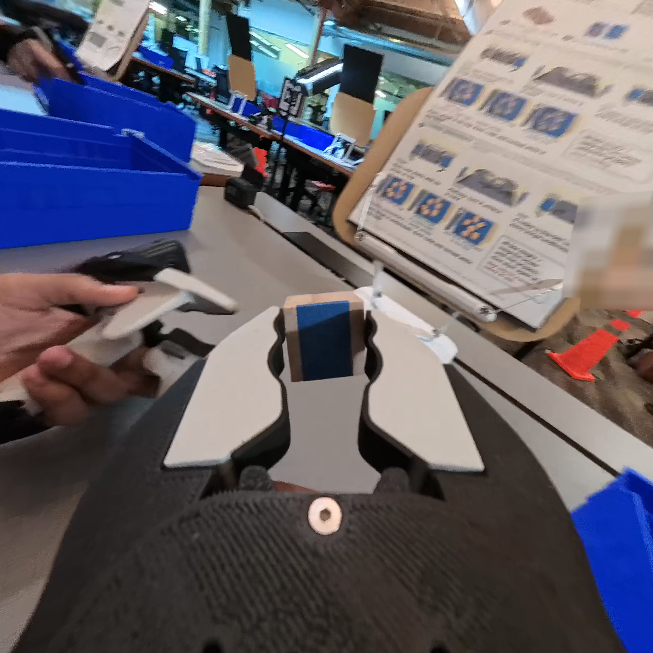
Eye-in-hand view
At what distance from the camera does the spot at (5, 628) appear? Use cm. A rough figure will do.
14 cm
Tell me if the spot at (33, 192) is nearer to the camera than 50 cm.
yes
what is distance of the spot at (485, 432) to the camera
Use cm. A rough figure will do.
7 cm
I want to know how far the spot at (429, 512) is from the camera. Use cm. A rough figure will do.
5 cm
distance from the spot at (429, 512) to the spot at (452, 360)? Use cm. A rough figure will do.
49 cm
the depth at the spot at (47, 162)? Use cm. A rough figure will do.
45 cm
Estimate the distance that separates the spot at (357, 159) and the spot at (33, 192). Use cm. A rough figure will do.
219 cm
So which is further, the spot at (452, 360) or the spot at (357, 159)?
the spot at (357, 159)
